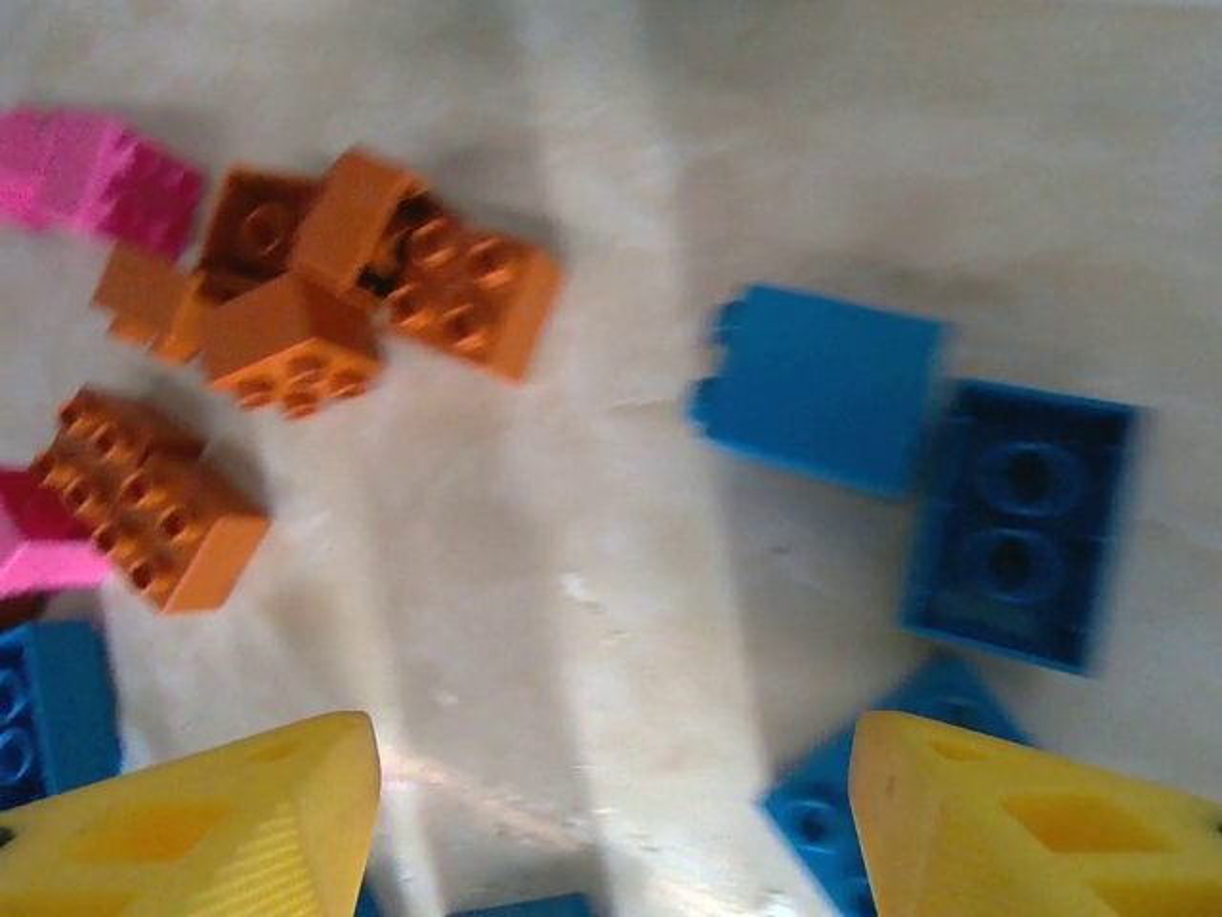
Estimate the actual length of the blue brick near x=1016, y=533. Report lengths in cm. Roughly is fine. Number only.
5
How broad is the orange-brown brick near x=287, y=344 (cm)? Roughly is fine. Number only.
4
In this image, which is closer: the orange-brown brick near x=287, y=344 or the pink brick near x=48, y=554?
orange-brown brick
